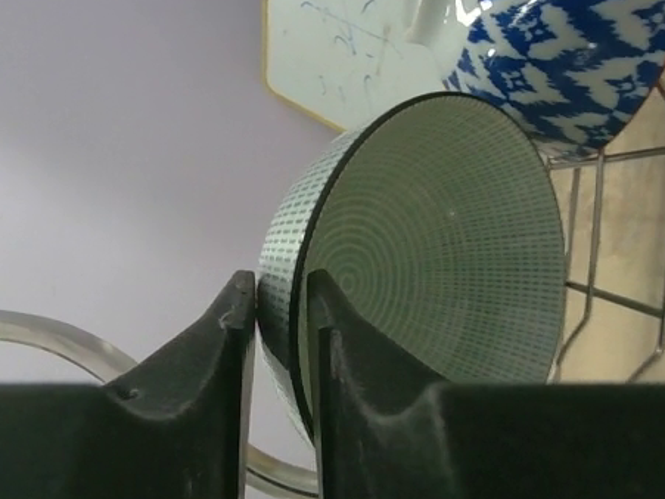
How far away does the spot at (x=204, y=471) sit from the point where this was shot?
(A) 63 millimetres
(B) 37 millimetres
(C) 106 millimetres
(D) 178 millimetres
Answer: A
how far is it the spot at (x=592, y=278) to the spot at (x=143, y=219)
(A) 521 millimetres
(B) 154 millimetres
(C) 84 millimetres
(D) 283 millimetres
Answer: A
Estimate the real-world distance between the spot at (x=102, y=259) and the spot at (x=84, y=3).
(A) 157 millimetres
(B) 309 millimetres
(C) 80 millimetres
Answer: B
What's the distance to the spot at (x=84, y=3) from the camera position?
(A) 1513 millimetres
(B) 660 millimetres
(C) 436 millimetres
(D) 999 millimetres
Answer: B
Distance, the spot at (x=267, y=328) to the spot at (x=425, y=120)?
(A) 77 millimetres
(B) 44 millimetres
(C) 25 millimetres
Answer: A
What is the distance between the camera and the spot at (x=102, y=259)?
(A) 1462 millimetres
(B) 668 millimetres
(C) 306 millimetres
(D) 140 millimetres
Answer: B
